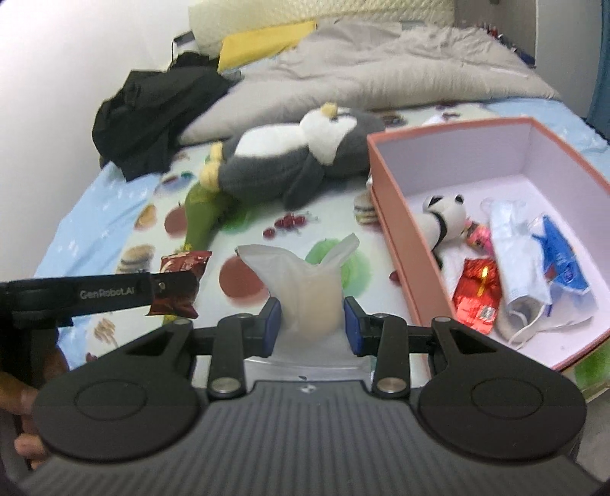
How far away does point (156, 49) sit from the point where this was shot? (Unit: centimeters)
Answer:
159.2 cm
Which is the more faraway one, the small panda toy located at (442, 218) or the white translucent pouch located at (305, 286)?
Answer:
The small panda toy
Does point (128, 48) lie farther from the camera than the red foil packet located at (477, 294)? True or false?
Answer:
True
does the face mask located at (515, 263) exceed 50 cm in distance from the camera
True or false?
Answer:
False
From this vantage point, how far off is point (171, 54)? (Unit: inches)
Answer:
63.3 in
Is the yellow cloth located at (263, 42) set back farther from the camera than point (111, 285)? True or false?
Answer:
True
